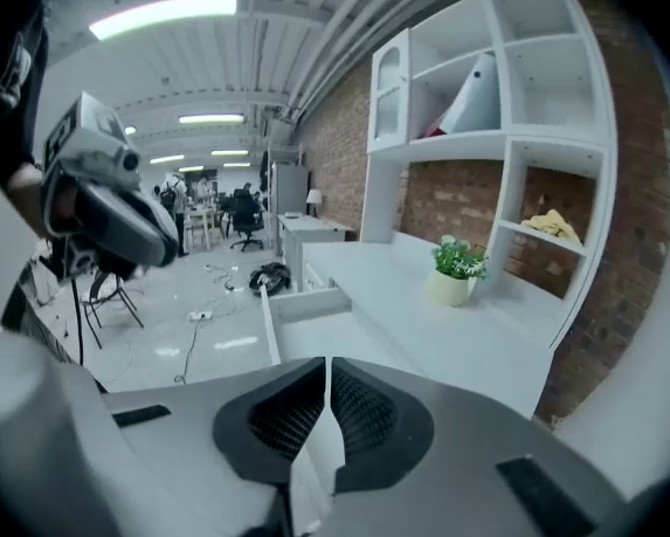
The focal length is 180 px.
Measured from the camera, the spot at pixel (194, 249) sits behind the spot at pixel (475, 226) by 232.5 cm.
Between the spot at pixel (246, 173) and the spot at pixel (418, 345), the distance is 569.1 cm.
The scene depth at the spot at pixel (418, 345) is 31.9 cm.
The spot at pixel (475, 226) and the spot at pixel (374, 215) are 55.1 cm apart.
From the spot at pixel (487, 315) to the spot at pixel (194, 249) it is 424.4 cm.
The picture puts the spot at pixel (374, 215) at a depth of 104.2 cm.
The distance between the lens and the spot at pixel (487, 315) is 40.8 cm.
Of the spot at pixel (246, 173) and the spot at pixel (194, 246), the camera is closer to the spot at pixel (194, 246).
